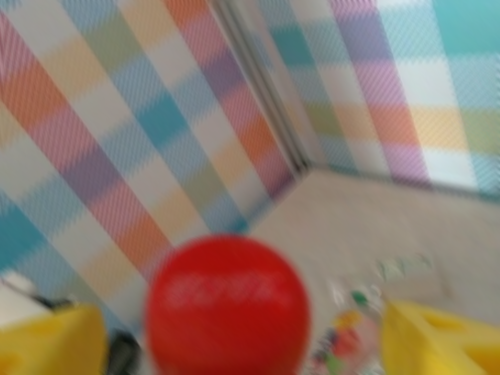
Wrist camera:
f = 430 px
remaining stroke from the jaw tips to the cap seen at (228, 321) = 1 cm.
